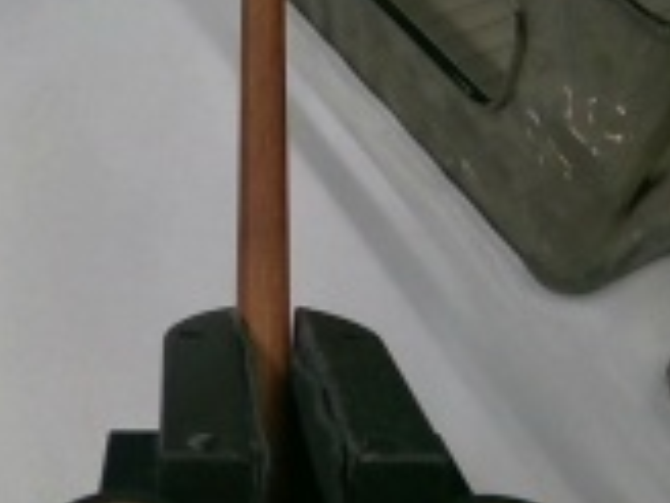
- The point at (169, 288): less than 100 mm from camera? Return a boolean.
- False
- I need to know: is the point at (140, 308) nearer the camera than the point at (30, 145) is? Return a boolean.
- True
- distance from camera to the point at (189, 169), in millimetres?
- 243 mm.
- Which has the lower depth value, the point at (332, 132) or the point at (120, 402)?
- The point at (120, 402).
